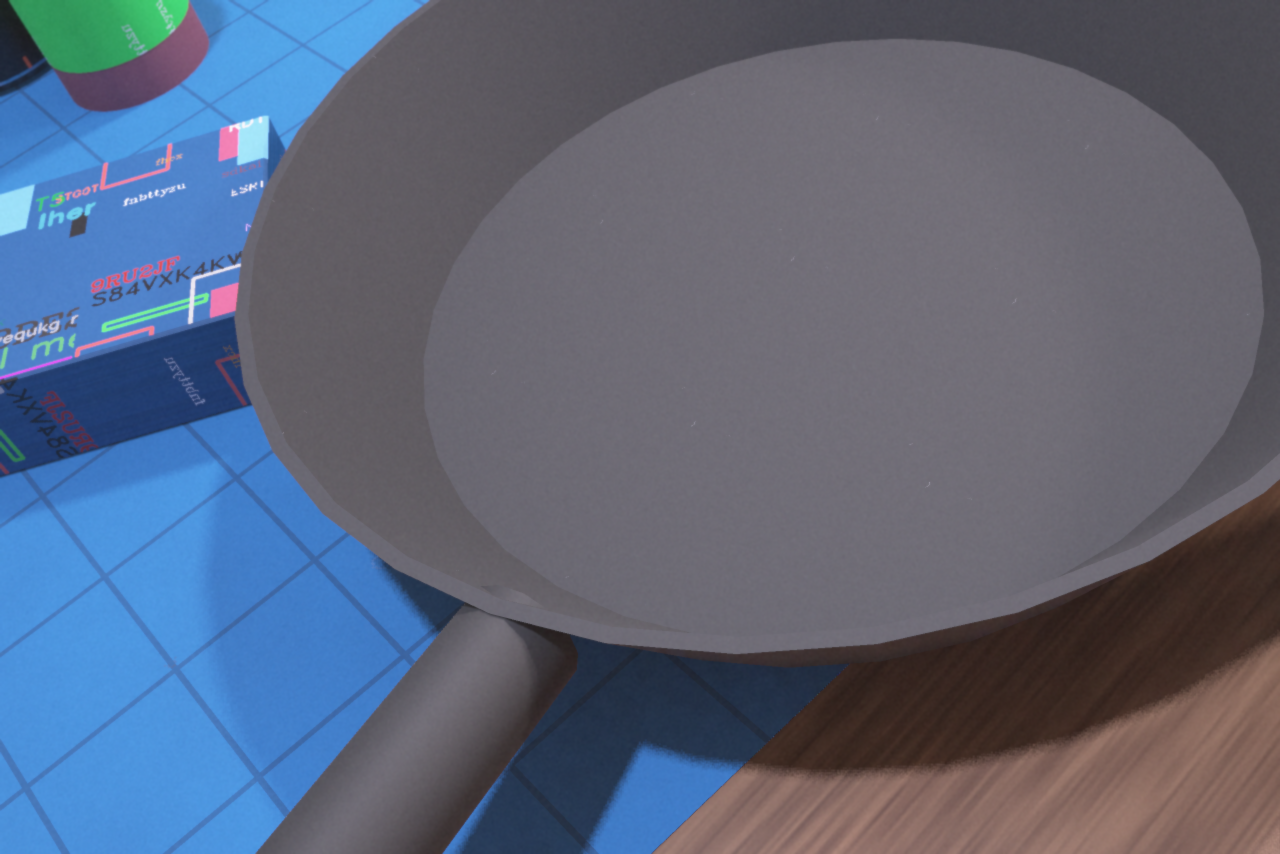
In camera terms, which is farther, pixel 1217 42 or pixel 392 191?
pixel 392 191

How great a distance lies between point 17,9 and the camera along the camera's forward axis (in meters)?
0.42

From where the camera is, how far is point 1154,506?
0.847 ft

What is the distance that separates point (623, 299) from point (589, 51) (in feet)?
0.27

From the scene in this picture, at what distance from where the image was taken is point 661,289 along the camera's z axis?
325 millimetres

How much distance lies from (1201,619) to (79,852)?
0.21 m

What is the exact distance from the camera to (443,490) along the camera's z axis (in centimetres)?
29.4

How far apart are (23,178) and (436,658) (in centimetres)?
28.3

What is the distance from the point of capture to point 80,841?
267 millimetres

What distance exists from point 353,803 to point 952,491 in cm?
13.1

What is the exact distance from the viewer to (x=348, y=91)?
0.34 meters

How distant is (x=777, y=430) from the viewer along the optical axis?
11.41 inches

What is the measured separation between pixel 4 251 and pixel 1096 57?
0.904 feet

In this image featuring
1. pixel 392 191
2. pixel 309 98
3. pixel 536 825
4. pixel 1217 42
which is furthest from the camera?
pixel 309 98

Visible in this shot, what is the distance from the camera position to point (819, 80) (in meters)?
0.36

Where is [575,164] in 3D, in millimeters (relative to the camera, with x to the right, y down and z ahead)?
(-17, -68, 363)

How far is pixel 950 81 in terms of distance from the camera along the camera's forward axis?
0.35 m

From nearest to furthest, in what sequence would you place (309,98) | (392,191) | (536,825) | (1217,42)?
(536,825), (1217,42), (392,191), (309,98)

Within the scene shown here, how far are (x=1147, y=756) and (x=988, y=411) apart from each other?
0.08 meters

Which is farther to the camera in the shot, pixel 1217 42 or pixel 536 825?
pixel 1217 42

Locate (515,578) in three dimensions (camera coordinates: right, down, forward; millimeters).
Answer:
(-24, 29, 263)

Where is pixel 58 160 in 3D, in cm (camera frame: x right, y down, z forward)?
(-17.9, -8.2, 42.9)

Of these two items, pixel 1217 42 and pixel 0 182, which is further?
pixel 0 182
